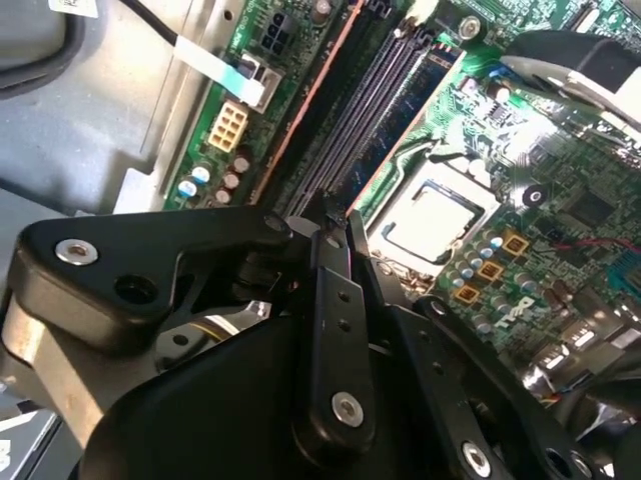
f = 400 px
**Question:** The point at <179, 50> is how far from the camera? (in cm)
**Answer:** roughly 14.6 cm

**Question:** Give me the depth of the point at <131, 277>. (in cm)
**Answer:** roughly 7.3 cm

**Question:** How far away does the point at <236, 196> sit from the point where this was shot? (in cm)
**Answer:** roughly 18.0 cm

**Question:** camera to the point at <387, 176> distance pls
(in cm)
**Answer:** roughly 18.5 cm

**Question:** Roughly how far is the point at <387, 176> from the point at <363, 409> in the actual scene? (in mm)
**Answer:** roughly 135 mm

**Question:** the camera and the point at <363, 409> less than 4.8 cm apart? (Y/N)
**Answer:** N

